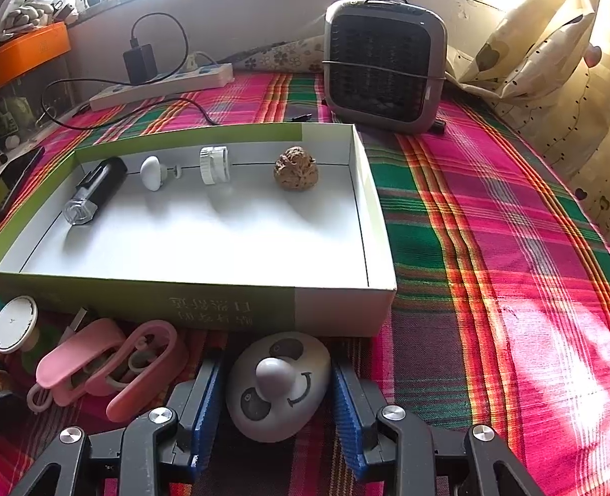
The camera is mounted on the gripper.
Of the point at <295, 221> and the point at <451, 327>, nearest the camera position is the point at <451, 327>.
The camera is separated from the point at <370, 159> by 24.4 centimetres.
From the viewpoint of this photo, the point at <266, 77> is 44.1 centimetres away.
